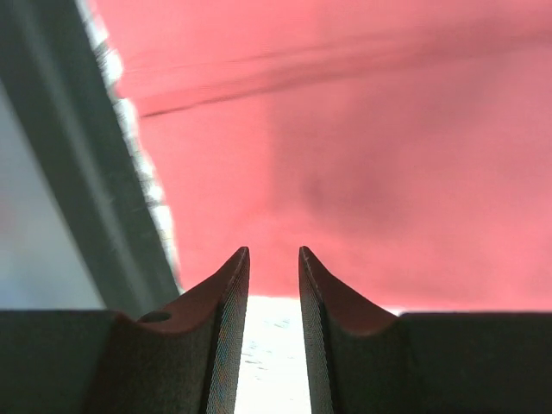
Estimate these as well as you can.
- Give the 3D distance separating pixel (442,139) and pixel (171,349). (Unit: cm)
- 14.7 cm.
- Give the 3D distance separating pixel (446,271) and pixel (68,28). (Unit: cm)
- 27.0 cm.
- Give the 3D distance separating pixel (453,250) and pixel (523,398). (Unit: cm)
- 15.8 cm.
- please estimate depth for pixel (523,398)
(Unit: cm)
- 2.9 cm.
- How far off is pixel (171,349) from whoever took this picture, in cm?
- 4.6 cm.
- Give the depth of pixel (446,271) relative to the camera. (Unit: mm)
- 177 mm.
